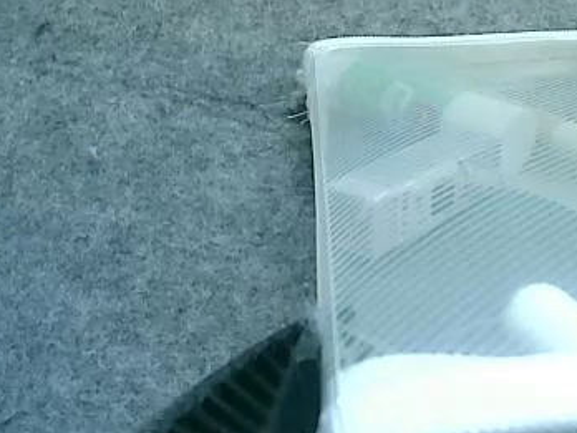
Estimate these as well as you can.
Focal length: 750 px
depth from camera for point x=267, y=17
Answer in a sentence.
From the lens, point x=267, y=17 is about 28.8 cm away.
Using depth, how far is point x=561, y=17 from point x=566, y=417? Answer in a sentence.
The estimated distance from point x=566, y=417 to point x=561, y=17 is 21.1 cm.
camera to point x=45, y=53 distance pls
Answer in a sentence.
The camera is separated from point x=45, y=53 by 29.9 cm.
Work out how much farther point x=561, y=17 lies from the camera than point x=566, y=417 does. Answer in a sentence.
How much farther point x=561, y=17 is than point x=566, y=417 from the camera: 17.5 cm.
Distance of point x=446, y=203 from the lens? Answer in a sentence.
The camera is separated from point x=446, y=203 by 23.5 cm.
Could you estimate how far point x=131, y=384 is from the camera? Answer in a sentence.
The depth of point x=131, y=384 is 26.5 cm.
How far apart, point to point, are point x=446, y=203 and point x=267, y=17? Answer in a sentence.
Measured point to point, point x=446, y=203 and point x=267, y=17 are 10.6 cm apart.
